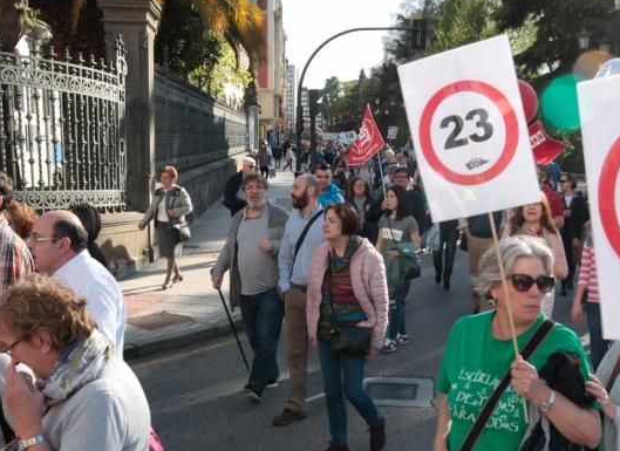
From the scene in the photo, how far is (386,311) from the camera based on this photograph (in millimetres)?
5501

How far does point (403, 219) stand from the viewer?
9652 millimetres

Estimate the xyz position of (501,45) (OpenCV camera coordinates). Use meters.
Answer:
(0.63, -0.60, 2.83)

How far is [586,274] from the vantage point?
6.52m

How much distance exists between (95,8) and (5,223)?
17.2 meters

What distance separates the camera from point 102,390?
7.53 feet

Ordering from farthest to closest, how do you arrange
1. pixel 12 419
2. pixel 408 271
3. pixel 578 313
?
pixel 408 271
pixel 578 313
pixel 12 419

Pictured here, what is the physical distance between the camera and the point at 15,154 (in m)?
11.4

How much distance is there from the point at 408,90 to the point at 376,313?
2.71 metres

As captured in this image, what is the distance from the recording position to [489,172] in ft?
9.49

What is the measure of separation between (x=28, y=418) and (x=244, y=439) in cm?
384

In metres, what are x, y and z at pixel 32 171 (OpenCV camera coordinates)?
(-3.91, -0.75, 11.72)

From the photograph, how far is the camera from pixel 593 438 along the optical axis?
2.62 meters

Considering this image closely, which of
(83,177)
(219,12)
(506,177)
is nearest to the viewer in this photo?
(506,177)

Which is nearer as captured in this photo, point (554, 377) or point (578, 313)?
point (554, 377)

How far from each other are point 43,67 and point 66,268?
882cm

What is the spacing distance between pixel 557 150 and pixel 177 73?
17.9 metres

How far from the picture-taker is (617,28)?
32.8 metres

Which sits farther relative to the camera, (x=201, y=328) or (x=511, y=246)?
(x=201, y=328)

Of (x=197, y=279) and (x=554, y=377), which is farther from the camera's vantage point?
(x=197, y=279)

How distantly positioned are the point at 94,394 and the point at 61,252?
1.79 metres

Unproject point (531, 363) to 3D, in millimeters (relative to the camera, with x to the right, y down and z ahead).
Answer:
(736, 461, 2760)

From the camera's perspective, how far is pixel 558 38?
3504cm
